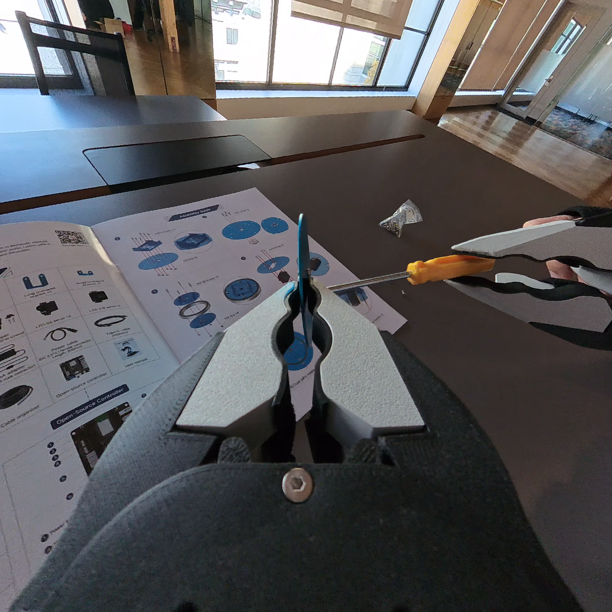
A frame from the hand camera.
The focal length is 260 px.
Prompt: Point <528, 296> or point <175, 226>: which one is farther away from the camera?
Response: point <175, 226>

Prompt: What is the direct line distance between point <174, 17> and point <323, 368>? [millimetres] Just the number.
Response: 3129

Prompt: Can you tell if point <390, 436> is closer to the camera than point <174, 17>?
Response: Yes

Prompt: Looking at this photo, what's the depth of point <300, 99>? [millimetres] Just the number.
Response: 3636

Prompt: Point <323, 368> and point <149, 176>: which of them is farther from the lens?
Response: point <149, 176>

